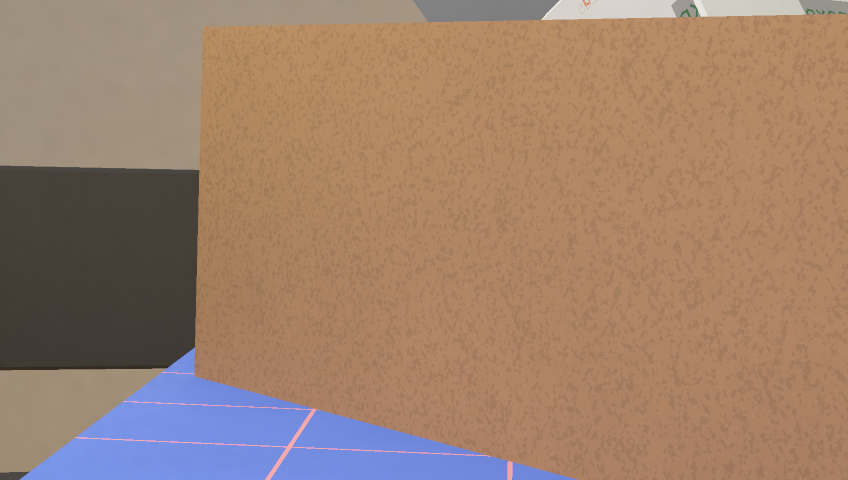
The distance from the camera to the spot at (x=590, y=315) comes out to 29.1 cm.
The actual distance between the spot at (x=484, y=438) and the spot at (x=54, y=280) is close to 201.5 cm.
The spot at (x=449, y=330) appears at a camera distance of 32.0 cm.
